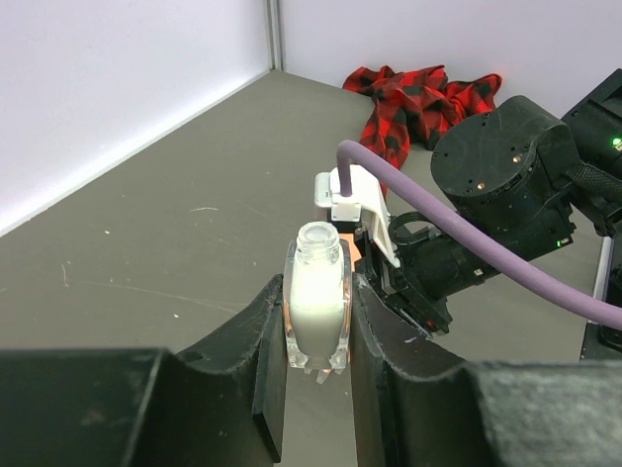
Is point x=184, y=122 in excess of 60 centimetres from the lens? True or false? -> True
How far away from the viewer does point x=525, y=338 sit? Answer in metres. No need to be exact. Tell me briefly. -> The camera is separated from point x=525, y=338 by 0.42 metres.
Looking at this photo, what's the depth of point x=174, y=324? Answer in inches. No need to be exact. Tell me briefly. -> From the viewpoint of this photo, point x=174, y=324 is 17 inches away.
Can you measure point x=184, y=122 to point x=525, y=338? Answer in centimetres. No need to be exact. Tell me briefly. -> The distance from point x=184, y=122 to point x=525, y=338 is 67 centimetres.
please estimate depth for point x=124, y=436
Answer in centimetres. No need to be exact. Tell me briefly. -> Point x=124, y=436 lies at roughly 3 centimetres from the camera.
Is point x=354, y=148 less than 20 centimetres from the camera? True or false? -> True
